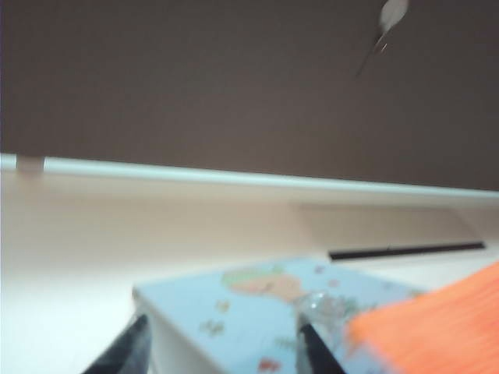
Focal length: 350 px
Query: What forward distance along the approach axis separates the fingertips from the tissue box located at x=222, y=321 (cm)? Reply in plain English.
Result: About 9.6 centimeters, forward only.
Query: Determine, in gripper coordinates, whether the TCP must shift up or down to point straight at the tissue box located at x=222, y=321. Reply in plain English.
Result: Move down.
